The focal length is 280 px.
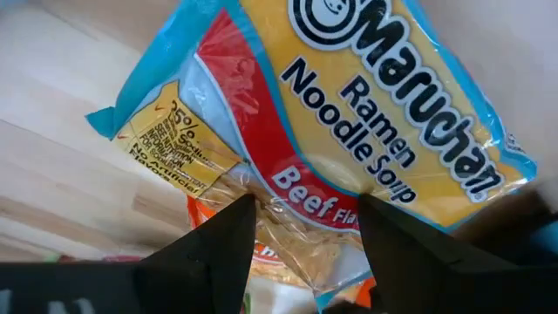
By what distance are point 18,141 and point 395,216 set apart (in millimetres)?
209

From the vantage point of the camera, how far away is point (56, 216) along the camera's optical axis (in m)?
0.219

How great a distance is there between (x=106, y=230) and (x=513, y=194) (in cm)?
28.6

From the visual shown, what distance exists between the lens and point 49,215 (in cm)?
21.7

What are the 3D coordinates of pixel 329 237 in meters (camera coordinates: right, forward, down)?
(0.018, 0.112, 0.031)

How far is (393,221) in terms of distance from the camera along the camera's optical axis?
8.0 cm

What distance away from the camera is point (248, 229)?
94 millimetres

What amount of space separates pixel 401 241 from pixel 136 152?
0.088m

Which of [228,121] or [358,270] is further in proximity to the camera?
[358,270]

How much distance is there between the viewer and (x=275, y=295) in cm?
28.6

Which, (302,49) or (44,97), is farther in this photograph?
(44,97)

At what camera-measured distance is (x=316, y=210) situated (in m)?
0.104

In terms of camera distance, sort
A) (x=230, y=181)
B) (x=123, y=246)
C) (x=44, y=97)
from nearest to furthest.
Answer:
(x=230, y=181), (x=44, y=97), (x=123, y=246)

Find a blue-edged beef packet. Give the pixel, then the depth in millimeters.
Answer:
[375, 113], 88 millimeters

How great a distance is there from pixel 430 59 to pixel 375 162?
0.116 ft

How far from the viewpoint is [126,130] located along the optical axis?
9.3cm

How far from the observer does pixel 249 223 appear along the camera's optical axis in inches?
3.73

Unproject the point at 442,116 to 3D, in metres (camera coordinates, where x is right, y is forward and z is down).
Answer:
(0.050, 0.088, -0.014)
